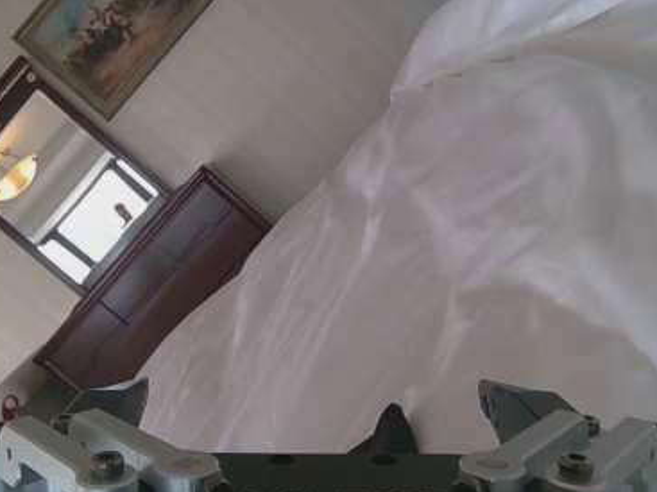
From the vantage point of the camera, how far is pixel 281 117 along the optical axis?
350.4cm

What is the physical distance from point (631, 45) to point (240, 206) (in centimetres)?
259.4

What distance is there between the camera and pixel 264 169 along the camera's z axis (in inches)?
138.92

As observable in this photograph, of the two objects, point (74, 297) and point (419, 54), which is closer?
point (419, 54)

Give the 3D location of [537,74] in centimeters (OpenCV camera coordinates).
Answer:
(20.2, -16.7, 68.8)

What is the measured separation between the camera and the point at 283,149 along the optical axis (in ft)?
11.568

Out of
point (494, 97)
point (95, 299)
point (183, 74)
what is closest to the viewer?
point (494, 97)

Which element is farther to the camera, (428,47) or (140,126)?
(140,126)

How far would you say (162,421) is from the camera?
2.946 ft

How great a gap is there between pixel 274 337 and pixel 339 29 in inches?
116.25

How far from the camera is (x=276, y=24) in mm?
3440

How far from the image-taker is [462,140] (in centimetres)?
72.8

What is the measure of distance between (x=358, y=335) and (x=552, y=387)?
0.801 ft

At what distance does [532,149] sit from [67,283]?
3237 mm

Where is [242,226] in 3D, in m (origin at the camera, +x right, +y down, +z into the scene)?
(-0.380, -0.087, 3.076)

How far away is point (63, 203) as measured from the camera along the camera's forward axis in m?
3.406

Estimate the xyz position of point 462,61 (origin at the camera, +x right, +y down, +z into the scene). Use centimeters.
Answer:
(21.8, -30.2, 115.7)

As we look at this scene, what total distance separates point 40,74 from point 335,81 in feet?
4.776

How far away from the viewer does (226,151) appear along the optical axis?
137.60 inches

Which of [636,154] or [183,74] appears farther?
[183,74]

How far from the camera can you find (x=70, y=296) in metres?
3.491

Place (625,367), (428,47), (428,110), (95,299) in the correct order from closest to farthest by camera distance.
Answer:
(625,367) < (428,110) < (428,47) < (95,299)

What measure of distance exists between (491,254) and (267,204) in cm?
309.5
